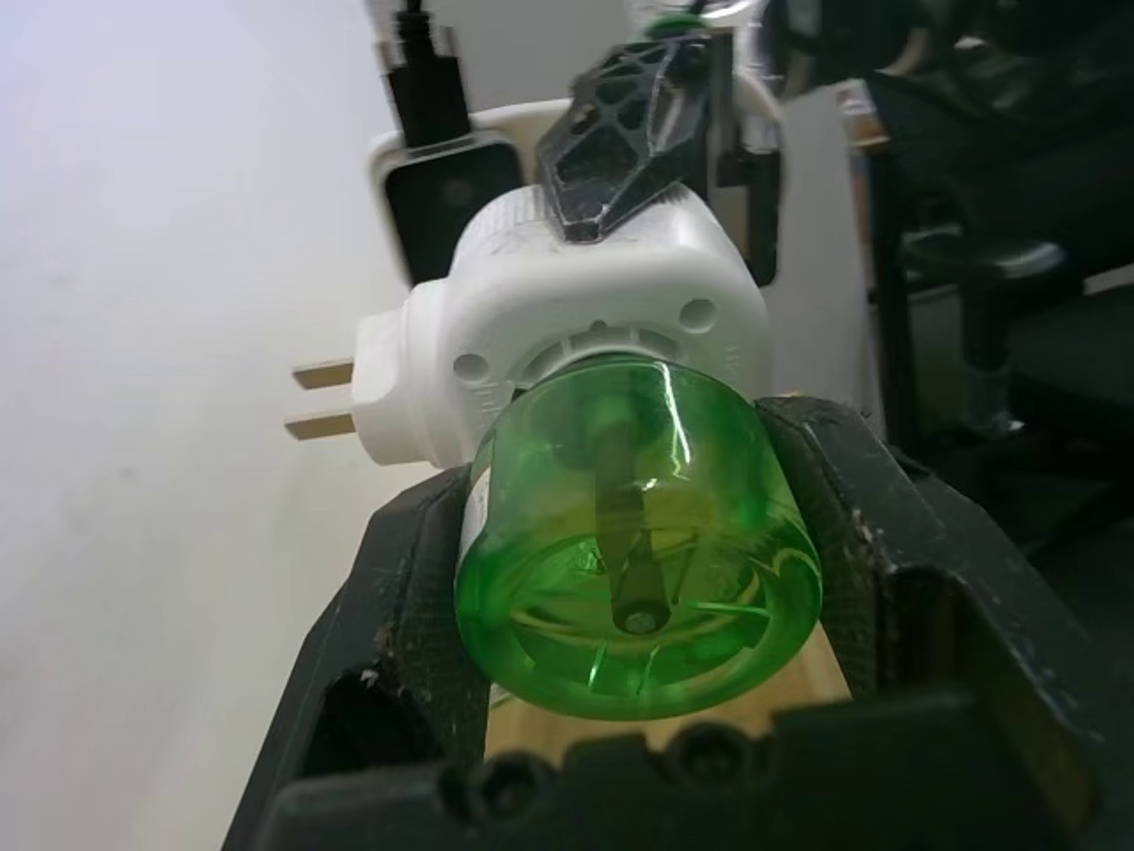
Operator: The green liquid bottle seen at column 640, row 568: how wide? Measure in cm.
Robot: 4.2 centimetres
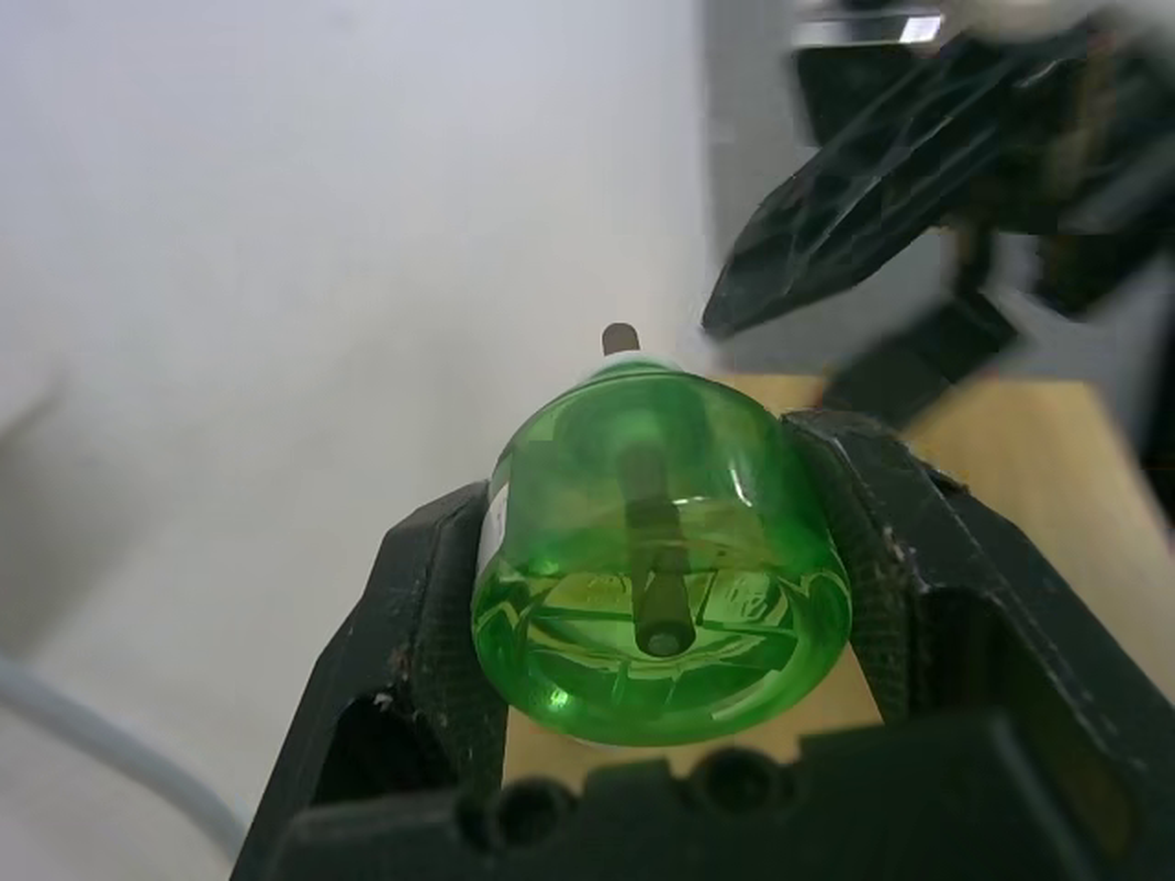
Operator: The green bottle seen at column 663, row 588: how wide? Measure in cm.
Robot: 4.7 centimetres
